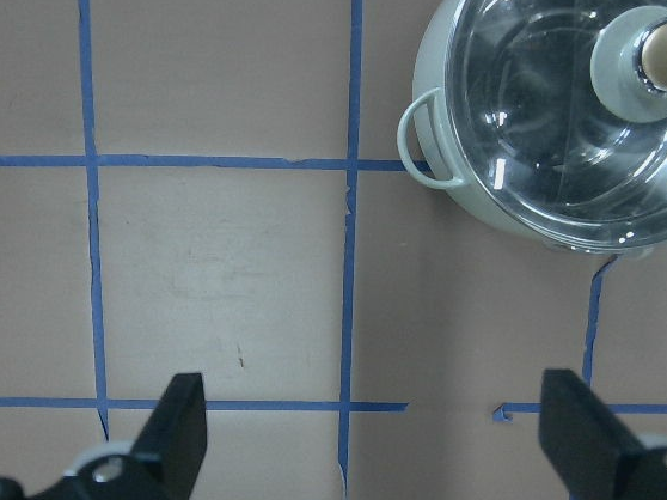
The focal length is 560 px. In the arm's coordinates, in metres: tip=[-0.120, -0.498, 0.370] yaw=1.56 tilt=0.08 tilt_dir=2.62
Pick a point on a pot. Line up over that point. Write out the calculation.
Pot: at (556, 109)
Where the gripper would land: (337, 238)
Gap right in the picture ≈ 0.166 m
Gap up in the picture ≈ 0.105 m
Picture right, in the arm's axes = (cos(yaw), sin(yaw)) = (cos(1.56), sin(1.56)) = (0.011, 1.000)
Picture up, in the arm's axes = (-sin(yaw), cos(yaw)) = (-1.000, 0.011)
Move = gap right × picture right + gap up × picture up = 0.166 × (0.011, 1.000) + 0.105 × (-1.000, 0.011) = (-0.103, 0.167) m
New position = tip + move = (-0.120, -0.498) + (-0.103, 0.167) = (-0.223, -0.331) m
Length of the move = √((-0.103)² + 0.167²) = 0.196 m
Lined up before the move (within 0.02 m)? 0.196 ≥ 0.02, so no
